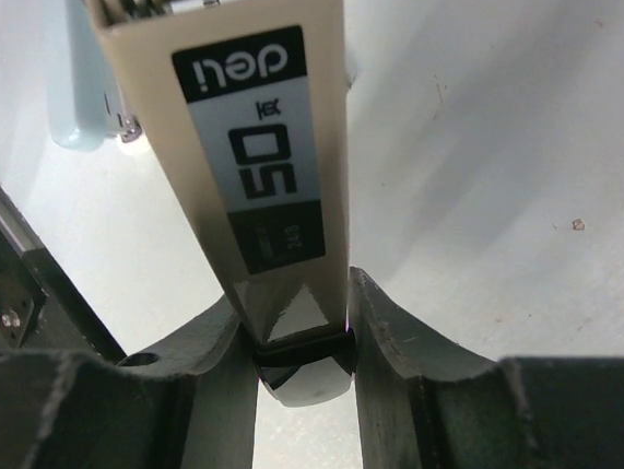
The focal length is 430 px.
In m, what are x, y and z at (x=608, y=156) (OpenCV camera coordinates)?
(0.104, -0.027, 0.148)

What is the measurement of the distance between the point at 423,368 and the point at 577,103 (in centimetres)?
13.4

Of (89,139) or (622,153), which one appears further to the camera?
(89,139)

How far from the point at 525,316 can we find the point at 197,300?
0.585ft

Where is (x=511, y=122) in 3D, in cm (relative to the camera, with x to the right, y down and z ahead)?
(7.6, -4.3, 16.2)

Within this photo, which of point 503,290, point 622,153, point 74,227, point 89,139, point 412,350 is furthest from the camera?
point 74,227

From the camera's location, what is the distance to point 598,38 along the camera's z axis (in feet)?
0.475

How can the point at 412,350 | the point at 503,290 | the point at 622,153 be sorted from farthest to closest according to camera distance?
the point at 503,290 → the point at 622,153 → the point at 412,350

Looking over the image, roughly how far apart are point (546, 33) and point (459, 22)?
0.032m

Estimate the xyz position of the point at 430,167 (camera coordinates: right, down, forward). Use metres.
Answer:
(0.049, -0.028, 0.180)

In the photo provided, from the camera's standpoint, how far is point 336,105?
63 mm

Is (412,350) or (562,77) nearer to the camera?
(412,350)

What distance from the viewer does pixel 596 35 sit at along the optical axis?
14.5 centimetres

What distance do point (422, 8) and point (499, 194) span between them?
0.082 meters

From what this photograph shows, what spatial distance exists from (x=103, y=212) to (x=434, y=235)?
8.84 inches

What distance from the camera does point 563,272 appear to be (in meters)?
0.160

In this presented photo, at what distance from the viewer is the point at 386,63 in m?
0.182

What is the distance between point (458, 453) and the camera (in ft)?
0.166

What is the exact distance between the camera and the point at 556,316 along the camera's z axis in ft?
0.537

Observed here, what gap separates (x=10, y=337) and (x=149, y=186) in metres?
0.218

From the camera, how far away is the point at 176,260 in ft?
0.854

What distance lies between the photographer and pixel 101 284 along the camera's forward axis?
30.2 cm

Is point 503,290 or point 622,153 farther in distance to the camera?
point 503,290
